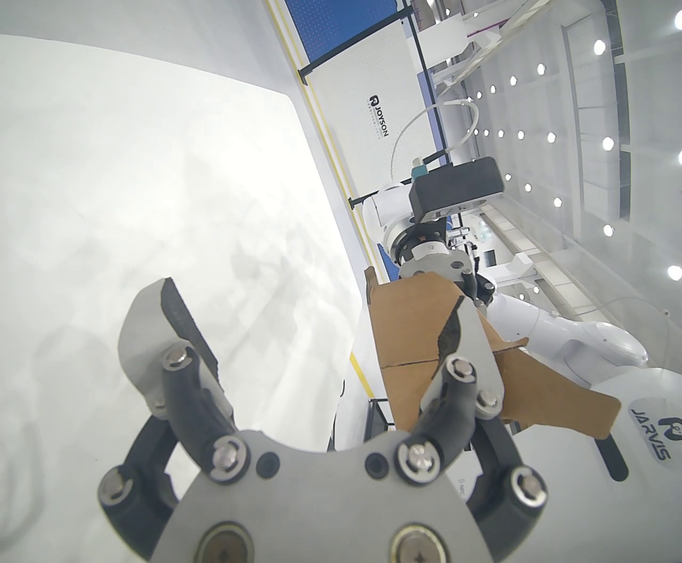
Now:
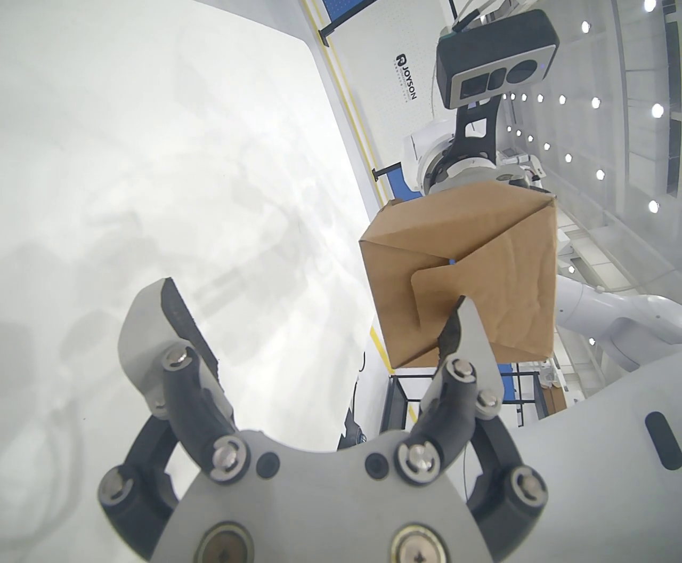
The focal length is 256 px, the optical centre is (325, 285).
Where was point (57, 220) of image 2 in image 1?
[75, 272]
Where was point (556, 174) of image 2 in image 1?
[517, 202]
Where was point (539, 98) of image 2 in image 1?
[500, 133]
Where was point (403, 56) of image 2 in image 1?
[375, 97]
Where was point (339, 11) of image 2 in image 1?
[318, 54]
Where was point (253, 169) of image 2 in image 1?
[241, 214]
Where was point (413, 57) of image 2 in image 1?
[384, 98]
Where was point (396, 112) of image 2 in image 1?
[370, 147]
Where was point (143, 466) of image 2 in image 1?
on the gripper
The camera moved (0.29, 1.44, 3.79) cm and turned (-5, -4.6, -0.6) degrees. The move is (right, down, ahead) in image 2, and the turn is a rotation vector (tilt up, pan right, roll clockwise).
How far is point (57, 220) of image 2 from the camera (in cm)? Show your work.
In image 1: (75, 272)
Lens distortion: too large to triangulate
Estimated depth ≈ 14.8 cm
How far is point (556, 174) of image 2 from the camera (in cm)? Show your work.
In image 1: (517, 202)
Lens distortion: too large to triangulate
Estimated depth ≈ 493.4 cm
